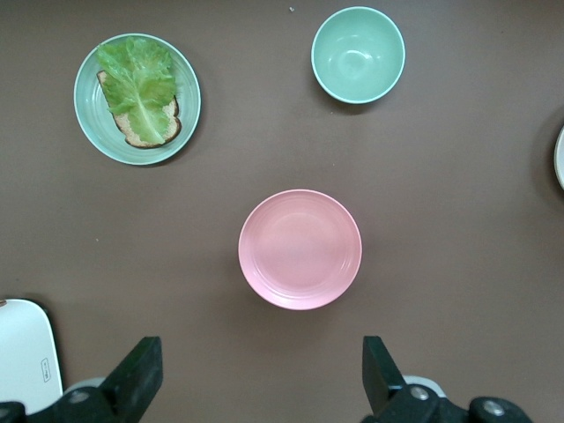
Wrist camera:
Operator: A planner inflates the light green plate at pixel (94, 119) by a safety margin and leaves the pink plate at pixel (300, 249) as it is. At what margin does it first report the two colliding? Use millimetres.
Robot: ~153 mm.
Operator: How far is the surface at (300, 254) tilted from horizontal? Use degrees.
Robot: ~1 degree.
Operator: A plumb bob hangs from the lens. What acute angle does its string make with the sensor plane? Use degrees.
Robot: ~85 degrees.
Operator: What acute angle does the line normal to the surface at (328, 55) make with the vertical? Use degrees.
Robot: ~24 degrees.
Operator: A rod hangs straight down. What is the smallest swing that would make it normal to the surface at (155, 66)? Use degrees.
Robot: ~17 degrees.
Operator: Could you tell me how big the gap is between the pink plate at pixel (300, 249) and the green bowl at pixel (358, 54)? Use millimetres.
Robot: ~143 mm.
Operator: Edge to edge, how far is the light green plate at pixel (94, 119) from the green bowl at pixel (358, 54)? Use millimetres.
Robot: ~177 mm.
